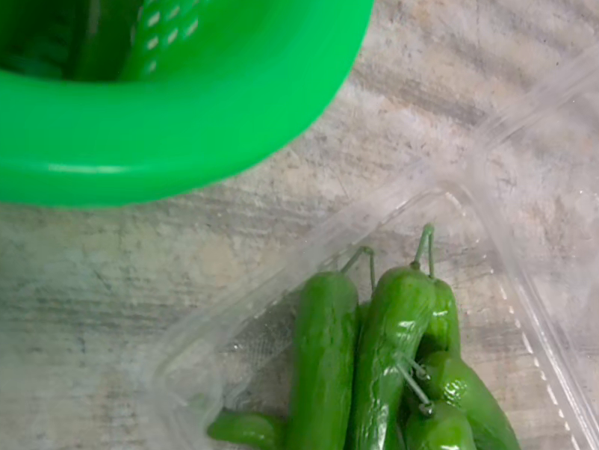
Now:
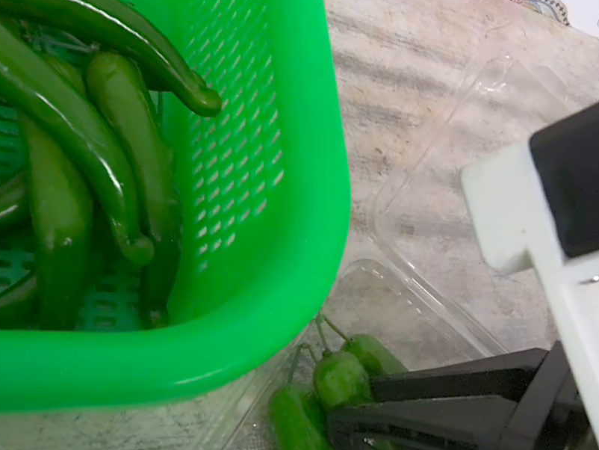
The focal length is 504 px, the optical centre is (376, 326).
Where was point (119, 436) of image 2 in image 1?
[13, 276]
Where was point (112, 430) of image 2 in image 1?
[2, 268]
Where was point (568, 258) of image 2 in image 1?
moved
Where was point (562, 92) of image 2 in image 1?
out of view
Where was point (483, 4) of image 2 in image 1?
out of view
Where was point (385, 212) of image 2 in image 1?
[391, 71]
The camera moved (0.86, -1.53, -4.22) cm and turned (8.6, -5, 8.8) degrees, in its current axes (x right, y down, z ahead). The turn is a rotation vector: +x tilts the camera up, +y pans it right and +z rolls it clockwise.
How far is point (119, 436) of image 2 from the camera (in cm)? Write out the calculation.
In image 1: (13, 276)
Lens distortion: small, but non-square pixels can throw off triangulation
Depth by eye ≈ 19.2 cm
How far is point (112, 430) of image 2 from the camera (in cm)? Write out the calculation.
In image 1: (2, 268)
Lens distortion: small, but non-square pixels can throw off triangulation
Depth by eye ≈ 19.1 cm
